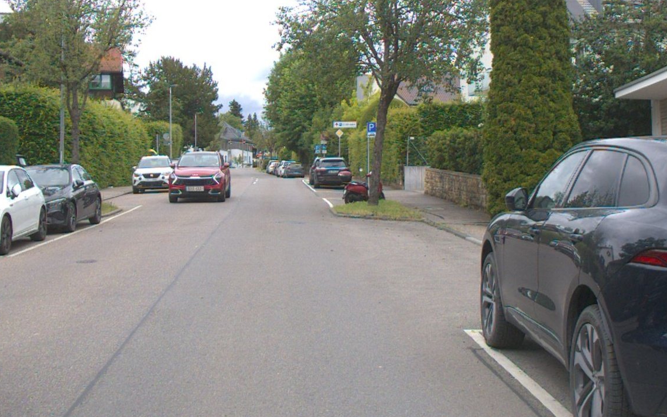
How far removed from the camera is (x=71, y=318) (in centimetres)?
915

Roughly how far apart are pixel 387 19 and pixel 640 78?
262 inches

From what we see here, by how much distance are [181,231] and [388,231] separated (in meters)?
4.51

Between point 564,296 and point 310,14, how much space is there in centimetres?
2286

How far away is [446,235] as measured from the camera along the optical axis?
19972 millimetres

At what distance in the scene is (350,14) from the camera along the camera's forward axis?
26.5m

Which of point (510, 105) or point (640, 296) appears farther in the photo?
point (510, 105)

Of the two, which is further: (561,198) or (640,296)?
(561,198)

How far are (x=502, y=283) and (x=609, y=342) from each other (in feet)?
8.50

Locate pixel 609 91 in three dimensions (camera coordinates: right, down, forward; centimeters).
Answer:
(685, -277, 2367)

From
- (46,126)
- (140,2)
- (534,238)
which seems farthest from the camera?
(46,126)

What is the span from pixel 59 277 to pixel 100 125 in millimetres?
31993

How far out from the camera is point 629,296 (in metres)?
4.73

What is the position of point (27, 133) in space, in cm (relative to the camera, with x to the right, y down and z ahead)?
(-1222, -282, 3720)

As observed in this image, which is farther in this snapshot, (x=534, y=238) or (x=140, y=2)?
(x=140, y=2)

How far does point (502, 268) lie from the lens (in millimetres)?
7936

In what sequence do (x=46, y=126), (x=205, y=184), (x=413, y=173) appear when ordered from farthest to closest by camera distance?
(x=413, y=173) → (x=46, y=126) → (x=205, y=184)

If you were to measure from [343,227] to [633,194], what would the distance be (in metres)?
16.5

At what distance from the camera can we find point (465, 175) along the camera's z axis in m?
29.0

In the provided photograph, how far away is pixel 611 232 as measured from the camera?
5.03 meters

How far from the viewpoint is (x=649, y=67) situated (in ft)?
75.0

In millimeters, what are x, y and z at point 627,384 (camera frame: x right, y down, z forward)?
(1467, 835, 4855)

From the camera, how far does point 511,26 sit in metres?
23.0
